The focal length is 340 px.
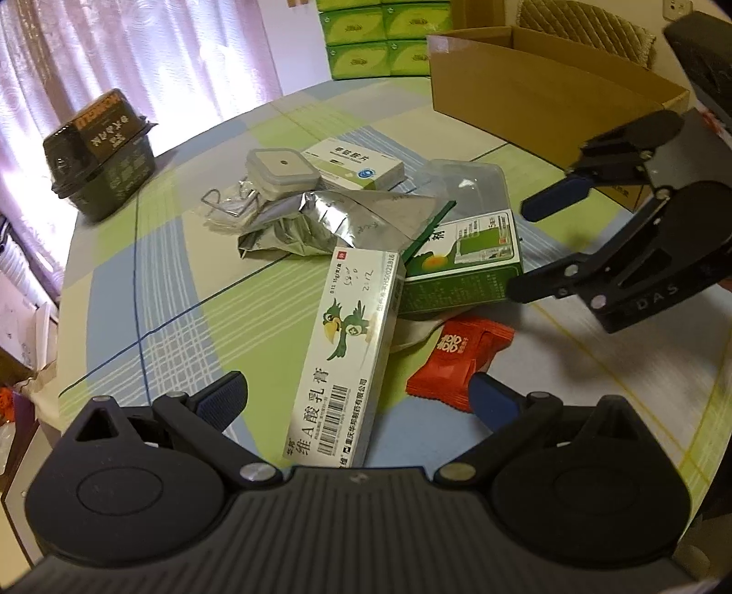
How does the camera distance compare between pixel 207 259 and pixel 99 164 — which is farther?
pixel 99 164

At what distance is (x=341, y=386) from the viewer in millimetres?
169

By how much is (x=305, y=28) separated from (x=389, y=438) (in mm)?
1166

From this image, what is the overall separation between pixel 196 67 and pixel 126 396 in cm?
136.7

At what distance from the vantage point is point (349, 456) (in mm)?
157

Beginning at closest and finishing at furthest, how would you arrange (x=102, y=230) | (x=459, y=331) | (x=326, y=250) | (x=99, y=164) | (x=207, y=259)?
1. (x=459, y=331)
2. (x=326, y=250)
3. (x=207, y=259)
4. (x=99, y=164)
5. (x=102, y=230)

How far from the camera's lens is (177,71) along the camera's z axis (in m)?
1.01

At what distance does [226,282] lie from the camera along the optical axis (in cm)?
29.2

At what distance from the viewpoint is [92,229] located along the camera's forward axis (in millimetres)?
410

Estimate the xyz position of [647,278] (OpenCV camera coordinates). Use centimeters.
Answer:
(11.6, -0.6, 10.1)

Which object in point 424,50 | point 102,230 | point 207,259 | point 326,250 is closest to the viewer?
point 326,250

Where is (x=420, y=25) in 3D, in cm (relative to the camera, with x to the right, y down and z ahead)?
(11.5, -50.2, 49.1)

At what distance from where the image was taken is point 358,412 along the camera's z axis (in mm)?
163

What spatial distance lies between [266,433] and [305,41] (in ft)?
3.88

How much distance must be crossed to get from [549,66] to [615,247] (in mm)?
267

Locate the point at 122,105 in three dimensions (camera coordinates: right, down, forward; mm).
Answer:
(-368, -291, 376)

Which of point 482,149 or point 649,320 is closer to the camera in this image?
point 649,320

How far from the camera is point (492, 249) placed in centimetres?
18.8

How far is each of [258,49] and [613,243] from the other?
149.7 cm

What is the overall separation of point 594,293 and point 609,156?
102mm

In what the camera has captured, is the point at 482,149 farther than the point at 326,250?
Yes

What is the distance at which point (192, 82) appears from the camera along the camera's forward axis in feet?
3.54

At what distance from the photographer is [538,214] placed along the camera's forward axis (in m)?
0.21
